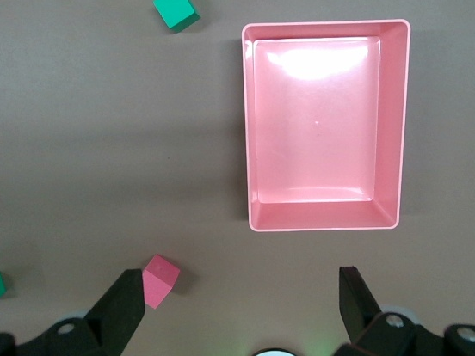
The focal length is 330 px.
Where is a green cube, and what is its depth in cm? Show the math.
Pixel: (174, 7)
Edges: (163, 18), (189, 0)
Span in pixels = √((189 - 163)² + (18 - 0)²) = 32 px
True span ≈ 5.0 cm
Distance from the camera = focal length × true span / span in pixels = 330 × 5.0 / 32 = 51.6 cm
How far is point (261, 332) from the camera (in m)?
0.701
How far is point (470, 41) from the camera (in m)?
0.566
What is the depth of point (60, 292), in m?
0.690
